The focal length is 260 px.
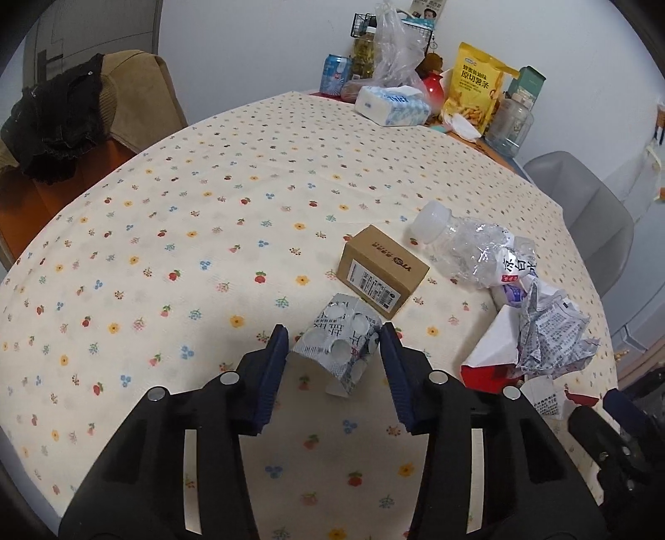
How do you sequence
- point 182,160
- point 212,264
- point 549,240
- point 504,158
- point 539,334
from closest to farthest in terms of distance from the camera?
1. point 539,334
2. point 212,264
3. point 182,160
4. point 549,240
5. point 504,158

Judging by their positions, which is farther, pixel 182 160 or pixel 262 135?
pixel 262 135

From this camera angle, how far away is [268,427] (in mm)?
99

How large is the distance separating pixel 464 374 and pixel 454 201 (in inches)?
8.43

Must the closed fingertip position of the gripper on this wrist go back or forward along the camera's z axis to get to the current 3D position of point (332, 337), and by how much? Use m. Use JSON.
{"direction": "back", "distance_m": 0.024}

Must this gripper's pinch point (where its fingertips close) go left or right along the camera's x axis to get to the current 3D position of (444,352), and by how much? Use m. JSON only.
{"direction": "right", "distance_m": 0.070}

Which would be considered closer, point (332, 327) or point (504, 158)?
point (332, 327)

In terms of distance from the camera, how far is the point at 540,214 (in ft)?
1.163

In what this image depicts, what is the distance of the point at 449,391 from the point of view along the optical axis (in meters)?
0.067

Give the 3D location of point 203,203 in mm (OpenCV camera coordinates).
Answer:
(-106, -52, 188)

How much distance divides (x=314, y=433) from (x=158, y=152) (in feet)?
1.034

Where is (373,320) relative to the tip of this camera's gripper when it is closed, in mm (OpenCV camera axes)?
(20, -8, -10)

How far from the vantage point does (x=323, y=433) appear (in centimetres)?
10.2

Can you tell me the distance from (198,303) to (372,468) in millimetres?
128

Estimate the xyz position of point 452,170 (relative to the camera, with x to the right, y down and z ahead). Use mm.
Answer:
(187, -150, 348)

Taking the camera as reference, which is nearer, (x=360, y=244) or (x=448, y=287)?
(x=360, y=244)

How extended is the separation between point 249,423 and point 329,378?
6.5 cm

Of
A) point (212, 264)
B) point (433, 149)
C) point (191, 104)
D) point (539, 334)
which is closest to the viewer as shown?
point (539, 334)

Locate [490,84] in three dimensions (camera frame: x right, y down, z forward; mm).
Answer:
(474, -546, 509)

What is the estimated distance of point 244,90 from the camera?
95.7 centimetres

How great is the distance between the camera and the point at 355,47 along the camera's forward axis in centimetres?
53.7

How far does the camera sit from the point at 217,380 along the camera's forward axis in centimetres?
7.4

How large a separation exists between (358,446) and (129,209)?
24.3 centimetres

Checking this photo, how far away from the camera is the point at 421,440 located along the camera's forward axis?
0.104 metres

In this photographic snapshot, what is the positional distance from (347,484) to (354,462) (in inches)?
0.46

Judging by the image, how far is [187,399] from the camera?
66mm

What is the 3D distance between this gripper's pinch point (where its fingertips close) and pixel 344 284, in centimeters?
4.1
